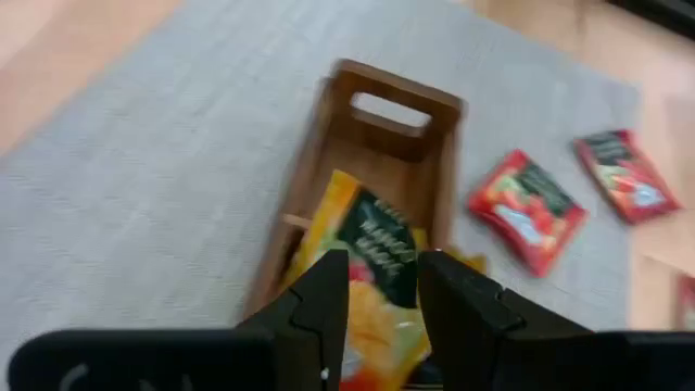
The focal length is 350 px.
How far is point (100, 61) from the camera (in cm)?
21.2
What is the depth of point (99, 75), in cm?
20.7
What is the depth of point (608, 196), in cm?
26.4
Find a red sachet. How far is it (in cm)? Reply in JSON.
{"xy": [519, 201], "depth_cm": 23.6}
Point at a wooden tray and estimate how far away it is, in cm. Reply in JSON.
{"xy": [358, 142], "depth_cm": 21.2}
